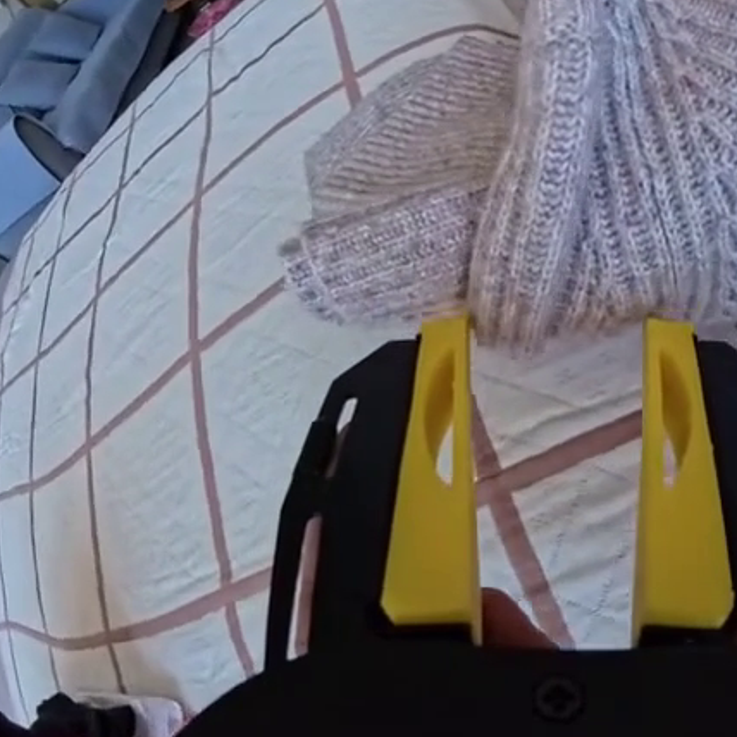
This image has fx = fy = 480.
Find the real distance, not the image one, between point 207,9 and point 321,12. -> 72.6 inches
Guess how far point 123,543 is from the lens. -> 16.2 inches
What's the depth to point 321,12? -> 19.4 inches
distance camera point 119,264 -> 21.7 inches
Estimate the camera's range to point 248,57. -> 22.0 inches
